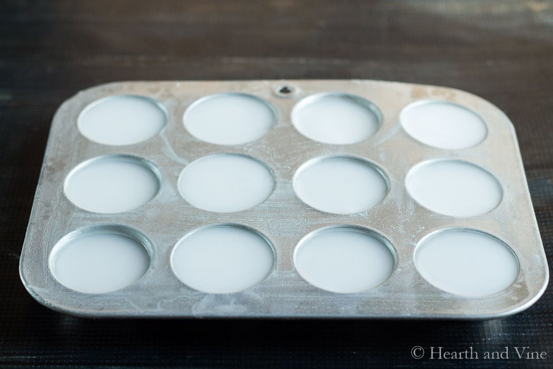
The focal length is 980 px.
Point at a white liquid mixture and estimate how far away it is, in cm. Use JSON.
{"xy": [221, 259], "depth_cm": 60.0}
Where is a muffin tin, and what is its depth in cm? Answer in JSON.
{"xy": [283, 204], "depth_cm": 62.5}
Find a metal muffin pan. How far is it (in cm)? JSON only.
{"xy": [283, 208], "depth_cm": 62.2}
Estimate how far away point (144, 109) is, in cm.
71.2
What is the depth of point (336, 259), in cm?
59.8
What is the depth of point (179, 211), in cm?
62.1
